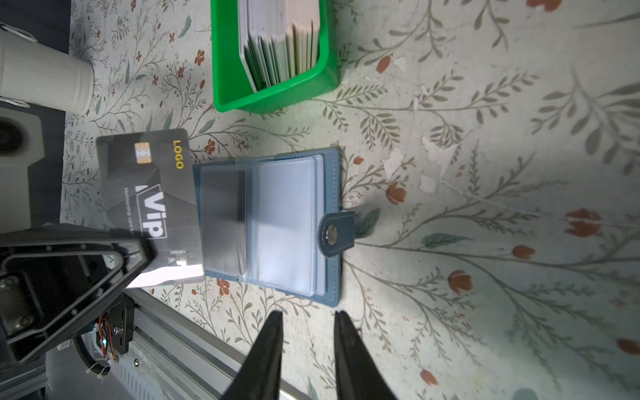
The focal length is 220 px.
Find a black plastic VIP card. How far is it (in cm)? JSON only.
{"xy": [145, 161], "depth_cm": 12.9}
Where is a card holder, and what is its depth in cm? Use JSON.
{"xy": [287, 203], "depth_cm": 17.2}
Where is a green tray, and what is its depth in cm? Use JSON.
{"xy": [225, 39], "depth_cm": 17.6}
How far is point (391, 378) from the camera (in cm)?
14.2
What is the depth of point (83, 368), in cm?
39.9
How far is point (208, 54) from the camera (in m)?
0.239
